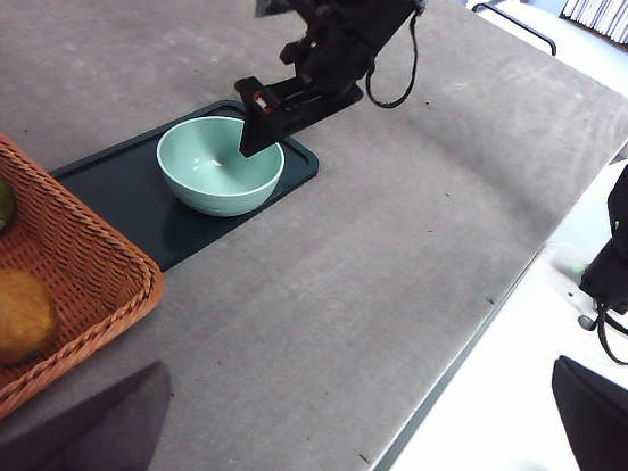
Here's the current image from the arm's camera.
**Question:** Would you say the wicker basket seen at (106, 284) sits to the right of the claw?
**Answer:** No

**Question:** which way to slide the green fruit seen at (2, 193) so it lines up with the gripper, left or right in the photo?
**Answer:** Right

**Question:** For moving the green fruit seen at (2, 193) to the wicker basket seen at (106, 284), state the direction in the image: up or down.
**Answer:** Down

